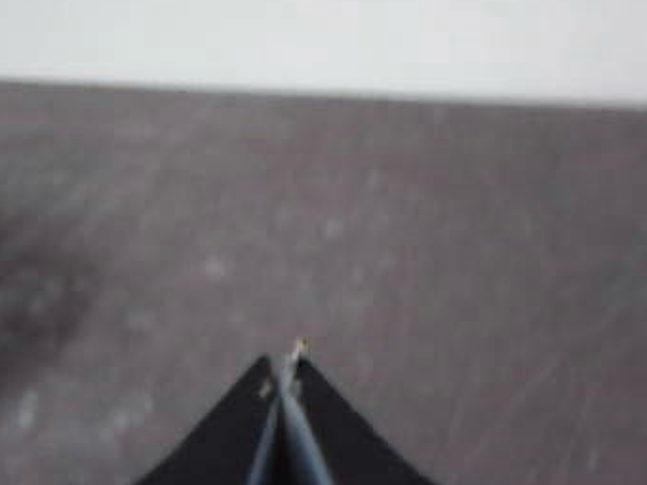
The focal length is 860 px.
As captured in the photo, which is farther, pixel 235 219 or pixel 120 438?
pixel 235 219

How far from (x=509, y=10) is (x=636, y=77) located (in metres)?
0.12

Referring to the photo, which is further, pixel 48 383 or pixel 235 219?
pixel 235 219

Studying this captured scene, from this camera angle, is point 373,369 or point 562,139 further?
point 562,139

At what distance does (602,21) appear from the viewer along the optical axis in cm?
72.7

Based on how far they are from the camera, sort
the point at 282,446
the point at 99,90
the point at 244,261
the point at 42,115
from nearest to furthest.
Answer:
the point at 282,446
the point at 244,261
the point at 42,115
the point at 99,90

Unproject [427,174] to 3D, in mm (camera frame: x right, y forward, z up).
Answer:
(75, 620, 50)

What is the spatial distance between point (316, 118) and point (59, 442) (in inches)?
16.49

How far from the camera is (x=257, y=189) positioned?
0.60 meters

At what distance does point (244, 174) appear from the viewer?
0.62m

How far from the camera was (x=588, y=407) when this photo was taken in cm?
38.9

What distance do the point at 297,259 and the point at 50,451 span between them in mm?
195

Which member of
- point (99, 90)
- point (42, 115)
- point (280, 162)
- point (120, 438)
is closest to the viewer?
point (120, 438)

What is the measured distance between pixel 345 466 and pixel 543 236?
1.499 ft

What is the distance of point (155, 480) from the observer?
9.1 centimetres

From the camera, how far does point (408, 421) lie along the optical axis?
0.38 meters

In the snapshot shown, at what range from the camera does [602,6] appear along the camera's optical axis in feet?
2.37

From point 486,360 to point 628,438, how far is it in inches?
2.93

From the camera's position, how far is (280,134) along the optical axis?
0.69 meters

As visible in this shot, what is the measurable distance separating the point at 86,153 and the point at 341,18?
261mm

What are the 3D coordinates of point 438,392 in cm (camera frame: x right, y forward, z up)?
(5.3, 39.9, -6.9)

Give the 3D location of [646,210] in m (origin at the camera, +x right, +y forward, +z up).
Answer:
(0.206, 0.562, 0.021)

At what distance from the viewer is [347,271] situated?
49.9 cm
